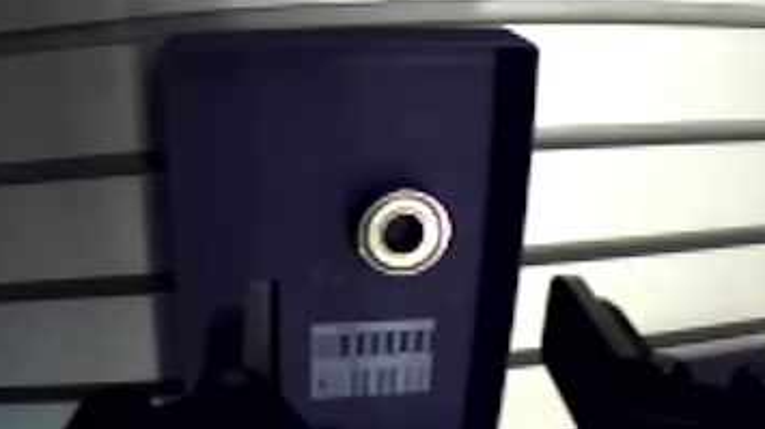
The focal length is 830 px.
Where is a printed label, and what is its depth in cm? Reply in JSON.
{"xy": [376, 358], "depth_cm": 33.3}
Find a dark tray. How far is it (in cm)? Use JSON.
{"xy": [244, 156], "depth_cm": 29.8}
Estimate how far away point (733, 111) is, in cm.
30.5
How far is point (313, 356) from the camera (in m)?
0.331
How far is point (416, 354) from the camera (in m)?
0.334
